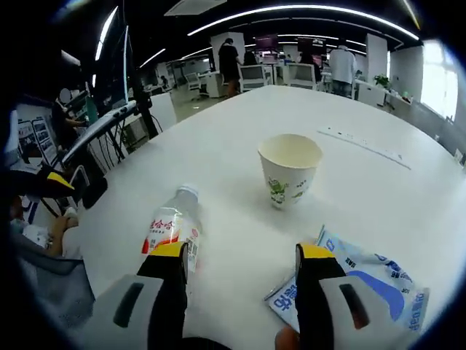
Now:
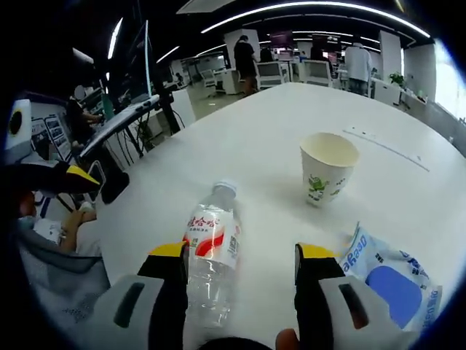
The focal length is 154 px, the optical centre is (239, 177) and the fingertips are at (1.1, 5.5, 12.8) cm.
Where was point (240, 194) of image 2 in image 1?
[204, 198]
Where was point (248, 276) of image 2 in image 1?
[210, 279]
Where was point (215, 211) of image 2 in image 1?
[173, 214]
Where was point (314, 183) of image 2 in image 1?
[274, 186]
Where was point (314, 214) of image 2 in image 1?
[278, 217]
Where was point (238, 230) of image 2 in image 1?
[195, 232]
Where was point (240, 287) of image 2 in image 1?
[201, 290]
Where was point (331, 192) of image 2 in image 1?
[293, 195]
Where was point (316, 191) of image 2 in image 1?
[277, 194]
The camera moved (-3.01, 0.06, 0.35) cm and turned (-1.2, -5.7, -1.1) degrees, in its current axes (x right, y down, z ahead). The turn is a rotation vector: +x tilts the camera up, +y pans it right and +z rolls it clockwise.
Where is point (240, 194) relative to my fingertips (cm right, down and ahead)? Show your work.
Same point in image 1: (204, 198)
Lens distortion: small
Without the rotation = (204, 198) rotated by (1.2, 5.7, 1.1) degrees = (220, 194)
Parallax in x = 220 - 240 = -20 px
Pixels from centre = 220 - 239 = -19 px
Depth = (focal length · move right - pixels from centre · move ahead) / parallax = (154 · (-3.01) - (-19) · 0.35) / (-20) = (-463.54 - (-6.65)) / (-20) = -456.89 / (-20) = 22.8 cm
Right of the camera = (x - centre x) · depth / focal length = (240 - 239) · 22.8 / 154 = 0.1 cm
Down from the camera = (y - centre y) · depth / focal length = (194 - 177) · 22.8 / 154 = 2.5 cm
From the fingertips = (right, down, depth) - fingertips = (0.1, 2.5, 22.8) - (1.1, 5.5, 12.8) = (-1.0, -3.0, 10.0) cm
Is that point where the fingertips would close? no
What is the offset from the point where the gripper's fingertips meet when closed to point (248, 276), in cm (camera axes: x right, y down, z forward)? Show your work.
Same point in image 1: (210, 279)
Lens distortion: too large to triangulate
Depth by eye ≈ 14.1 cm
Right of the camera ≈ 1.0 cm
Down from the camera ≈ 10.7 cm
From the fingertips = (right, down, depth) - fingertips = (1.0, 10.7, 14.1) - (1.1, 5.5, 12.8) = (-0.1, 5.2, 1.3) cm
Is that point where the fingertips would close? no
